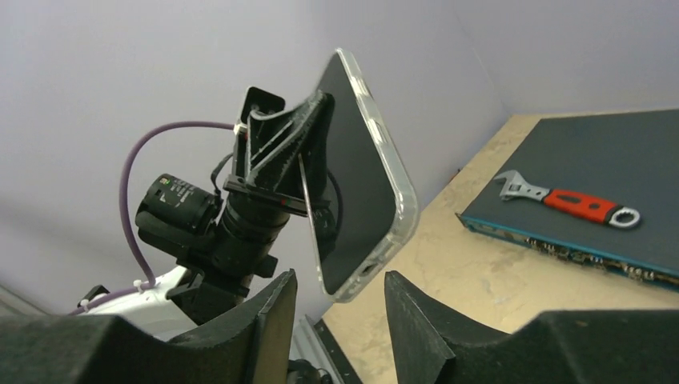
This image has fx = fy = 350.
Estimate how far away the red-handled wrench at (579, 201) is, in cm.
53.6
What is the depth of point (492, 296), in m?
0.55
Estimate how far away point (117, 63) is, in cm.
59.4
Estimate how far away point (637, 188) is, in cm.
47.3
